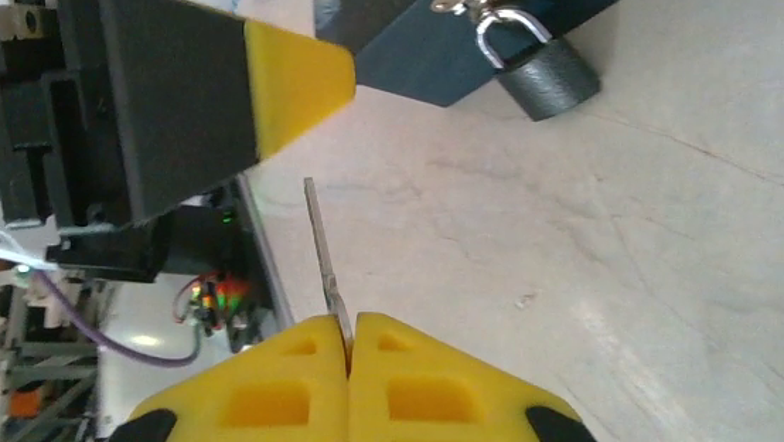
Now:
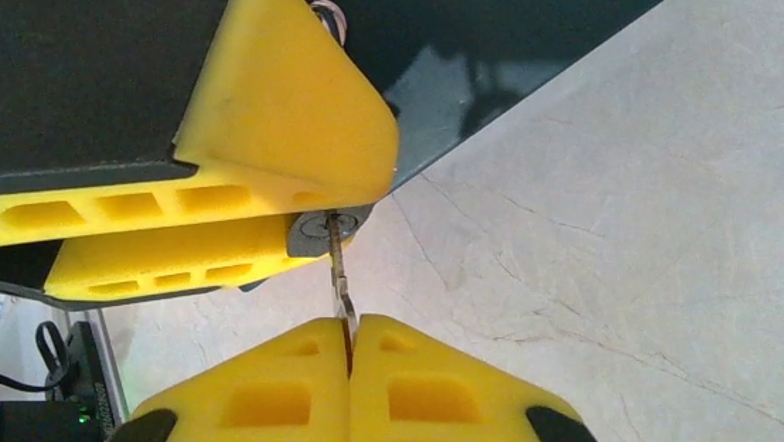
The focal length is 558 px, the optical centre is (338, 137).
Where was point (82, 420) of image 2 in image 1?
[226, 220]
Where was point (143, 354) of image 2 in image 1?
[267, 173]
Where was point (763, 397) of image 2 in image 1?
[676, 128]
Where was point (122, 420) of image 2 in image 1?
[254, 221]
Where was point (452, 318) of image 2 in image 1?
[480, 108]
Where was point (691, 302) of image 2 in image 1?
[642, 70]
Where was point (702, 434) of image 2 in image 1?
[633, 160]
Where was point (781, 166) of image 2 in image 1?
out of view
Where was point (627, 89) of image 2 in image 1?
out of view
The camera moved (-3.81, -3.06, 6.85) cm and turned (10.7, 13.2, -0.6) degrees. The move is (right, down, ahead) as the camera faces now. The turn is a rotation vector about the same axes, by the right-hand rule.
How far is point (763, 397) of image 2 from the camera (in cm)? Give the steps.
In image 1: (676, 128)
Lens distortion: small
Corrected for the turn = (676, 128) rotated by (-10.7, -13.2, 0.6) degrees = (522, 232)
Disparity in x = 522 − 763 = -241 px
Pixels from centre = 522 − 338 = 184 px
Depth = (focal length × move right − pixels from centre × move ahead) ÷ disparity = (558 × (-3.81) − 184 × 6.85) ÷ (-241) = (-2125.98 − 1260.4) ÷ (-241) = -3386.38 ÷ (-241) = 14.1 cm
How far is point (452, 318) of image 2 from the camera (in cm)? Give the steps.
In image 1: (480, 108)
Lens distortion: small
Corrected for the turn = (480, 108) rotated by (-10.7, -13.2, 0.6) degrees = (348, 213)
Disparity in y = 213 − 318 = -105 px
Pixels from centre = 213 − 137 = 76 px
Depth = (focal length × move down − pixels from centre × move ahead) ÷ disparity = (558 × (-3.06) − 76 × 6.85) ÷ (-105) = (-1707.48 − 520.6) ÷ (-105) = -2228.08 ÷ (-105) = 21.2 cm
